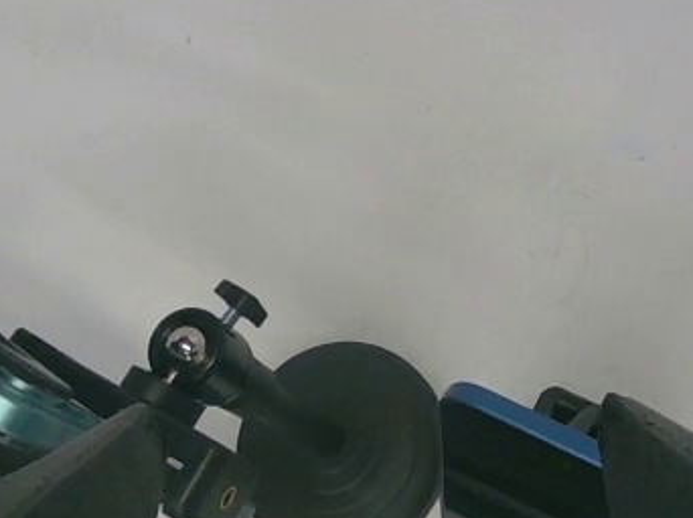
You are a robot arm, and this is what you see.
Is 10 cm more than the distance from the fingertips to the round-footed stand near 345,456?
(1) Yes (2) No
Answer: 2
